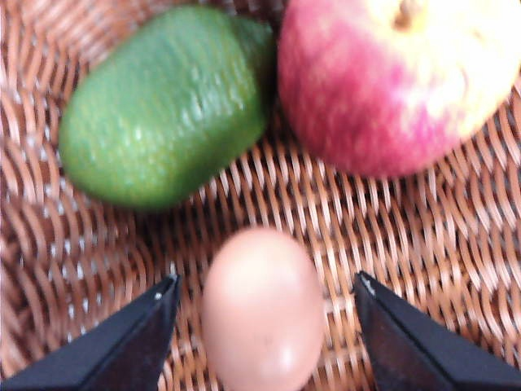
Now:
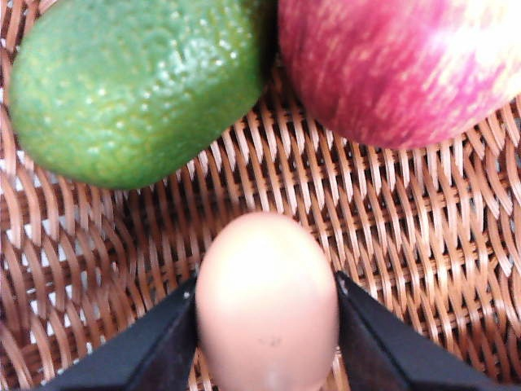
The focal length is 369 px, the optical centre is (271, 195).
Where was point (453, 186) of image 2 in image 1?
[428, 211]
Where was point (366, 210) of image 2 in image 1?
[354, 231]
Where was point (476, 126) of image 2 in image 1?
[446, 159]
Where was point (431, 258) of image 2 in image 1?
[411, 273]
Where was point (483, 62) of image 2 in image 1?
[434, 116]
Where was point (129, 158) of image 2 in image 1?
[156, 187]
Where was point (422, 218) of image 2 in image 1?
[402, 238]
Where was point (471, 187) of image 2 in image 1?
[444, 211]
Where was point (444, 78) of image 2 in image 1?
[405, 127]
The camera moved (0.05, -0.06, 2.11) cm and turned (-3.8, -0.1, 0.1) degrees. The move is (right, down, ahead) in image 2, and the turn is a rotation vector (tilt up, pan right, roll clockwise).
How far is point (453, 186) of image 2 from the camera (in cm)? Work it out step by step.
In image 1: (428, 211)
Lens distortion: small
Without the rotation = (428, 211) rotated by (3.8, 0.1, -0.1) degrees = (429, 186)
Shift in x = 429 - 453 = -24 px
Pixels from centre = 429 - 271 = 158 px
Depth = (focal length · move right - pixels from centre · move ahead) / shift = (369 · 0.05 - 158 · 2.11) / (-24) = (18.45 - 333.38) / (-24) = -314.93 / (-24) = 13.1 cm
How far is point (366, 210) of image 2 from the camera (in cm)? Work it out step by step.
In image 1: (354, 231)
Lens distortion: small
Without the rotation = (354, 231) rotated by (3.8, 0.1, -0.1) degrees = (354, 206)
Shift in x = 354 - 366 = -12 px
Pixels from centre = 354 - 271 = 83 px
Depth = (focal length · move right - pixels from centre · move ahead) / shift = (369 · 0.05 - 83 · 2.11) / (-12) = (18.45 - 175.13) / (-12) = -156.68 / (-12) = 13.1 cm
